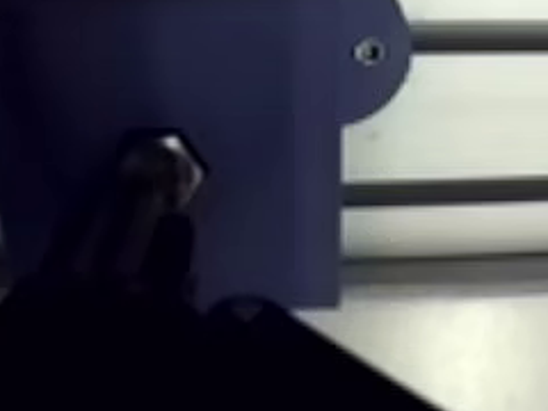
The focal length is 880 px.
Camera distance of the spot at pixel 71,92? Approximately 16.9 cm.
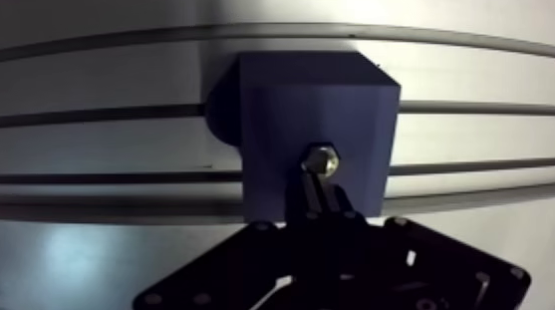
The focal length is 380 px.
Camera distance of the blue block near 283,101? Approximately 16.9 cm.
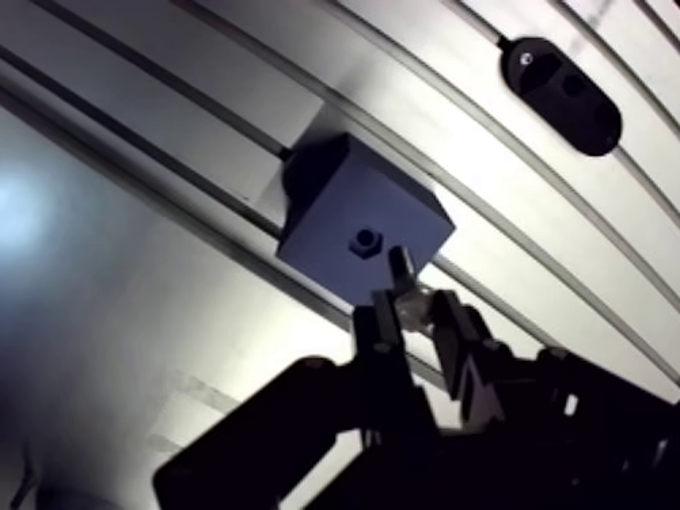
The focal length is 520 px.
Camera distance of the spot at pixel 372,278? Approximately 30.1 cm.
